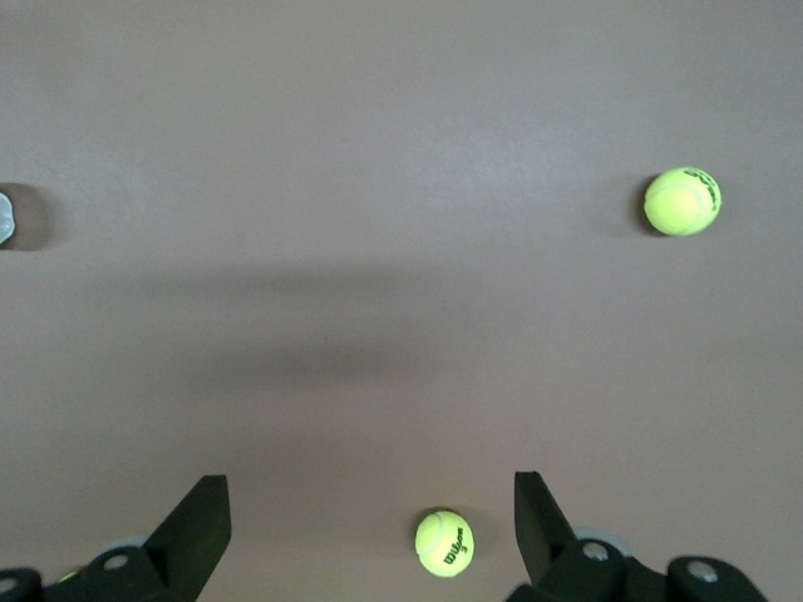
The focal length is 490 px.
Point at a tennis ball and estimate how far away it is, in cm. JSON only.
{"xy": [684, 197], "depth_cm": 45.3}
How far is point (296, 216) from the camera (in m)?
0.525
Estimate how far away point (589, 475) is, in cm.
57.2
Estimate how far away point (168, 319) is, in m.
0.557
